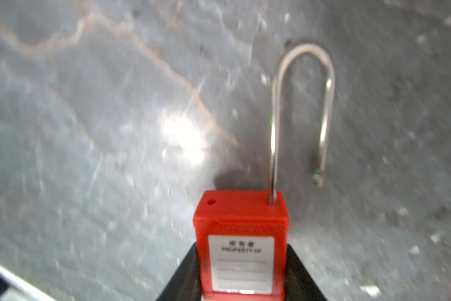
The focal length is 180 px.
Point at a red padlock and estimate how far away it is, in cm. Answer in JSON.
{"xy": [240, 220], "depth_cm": 7.4}
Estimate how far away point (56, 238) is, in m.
0.119
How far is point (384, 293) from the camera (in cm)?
12.1
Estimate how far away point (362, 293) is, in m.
0.122
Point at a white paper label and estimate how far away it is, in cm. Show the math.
Pixel: (241, 256)
Edges: (210, 263), (273, 265)
Apparent size = sqrt((273 - 210)^2 + (265 - 263)^2) = 63 px
Real size ≈ 2.7 cm
Distance from the camera = focal length * real size / apparent size = 180 * 2.7 / 63 = 7.7 cm
